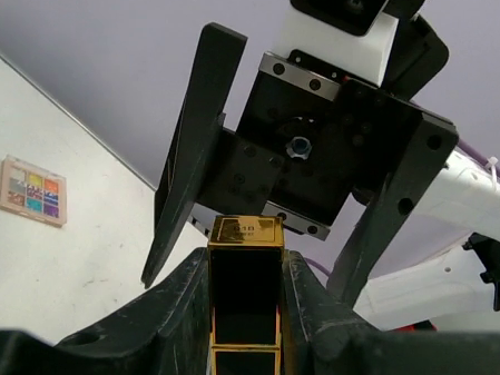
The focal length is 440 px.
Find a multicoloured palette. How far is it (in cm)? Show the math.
Pixel: (32, 191)
Edge pixels: (1, 180), (65, 201)
Span in the image = √((65 − 1)² + (201 − 180)²) = 67 px
True span ≈ 7.1 cm
Depth = focal length × true span ÷ span in the image = 440 × 7.1 ÷ 67 = 46.6 cm
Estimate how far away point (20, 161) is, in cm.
50.1
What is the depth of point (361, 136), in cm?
22.9
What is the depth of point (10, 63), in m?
0.631
